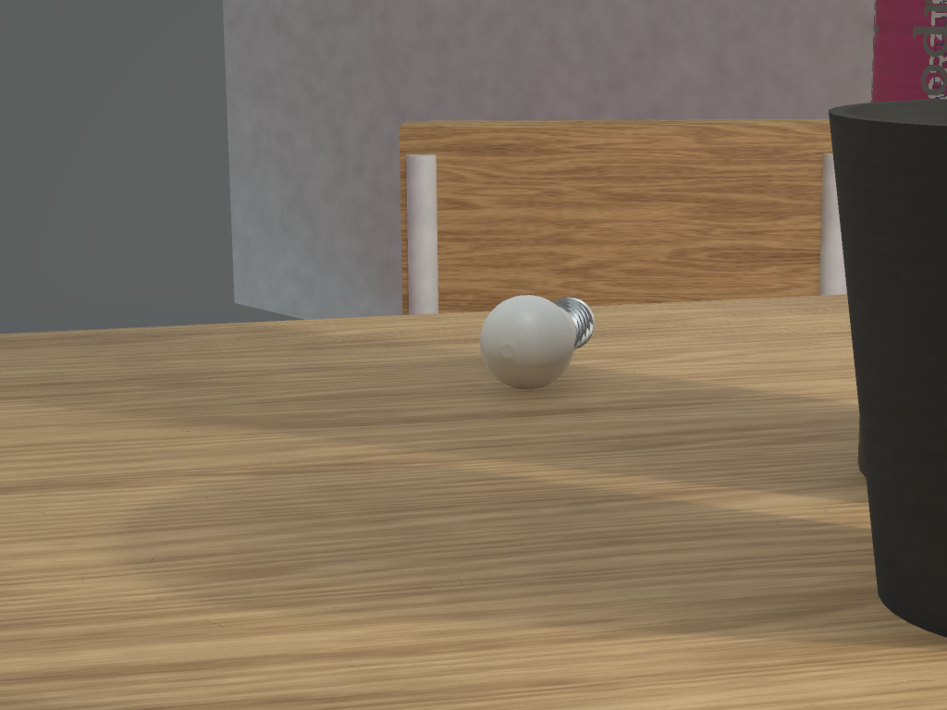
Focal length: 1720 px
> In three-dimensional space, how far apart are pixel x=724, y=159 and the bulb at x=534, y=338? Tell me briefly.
It's about 109.2 centimeters.
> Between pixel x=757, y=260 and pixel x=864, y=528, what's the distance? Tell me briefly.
That's roughly 121.6 centimeters.
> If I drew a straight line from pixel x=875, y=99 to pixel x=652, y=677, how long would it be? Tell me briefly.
Somewhere around 17.2 centimeters.
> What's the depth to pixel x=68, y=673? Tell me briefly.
It's about 30.8 centimeters away.
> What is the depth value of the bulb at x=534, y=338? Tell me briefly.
About 50.8 centimeters.
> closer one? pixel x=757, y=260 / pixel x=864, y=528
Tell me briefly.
I'd say pixel x=864, y=528.
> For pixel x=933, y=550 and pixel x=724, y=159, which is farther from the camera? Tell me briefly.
The more distant is pixel x=724, y=159.
